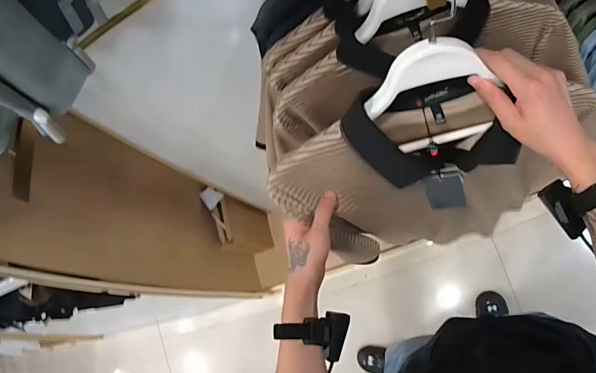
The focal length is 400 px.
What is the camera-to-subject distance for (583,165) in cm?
33.1

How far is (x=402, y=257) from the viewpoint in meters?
1.412

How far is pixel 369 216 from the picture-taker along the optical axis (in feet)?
2.026

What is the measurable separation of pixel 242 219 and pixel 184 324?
67.9 centimetres

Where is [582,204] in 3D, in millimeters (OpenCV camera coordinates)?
(292, 25, 344)

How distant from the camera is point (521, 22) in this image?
474 mm

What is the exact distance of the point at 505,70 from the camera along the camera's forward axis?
0.353 meters

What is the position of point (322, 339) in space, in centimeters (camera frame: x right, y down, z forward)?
(2.4, 19.9, 50.1)

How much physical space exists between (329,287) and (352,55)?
48.01 inches

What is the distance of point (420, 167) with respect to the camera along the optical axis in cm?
46.0

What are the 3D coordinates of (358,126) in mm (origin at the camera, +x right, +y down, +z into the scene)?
(63, -63, 416)

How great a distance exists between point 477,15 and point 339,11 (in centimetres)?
17.8

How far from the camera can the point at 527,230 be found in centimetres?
129.7

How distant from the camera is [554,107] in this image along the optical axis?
1.094ft

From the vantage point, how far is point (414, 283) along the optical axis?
4.853ft
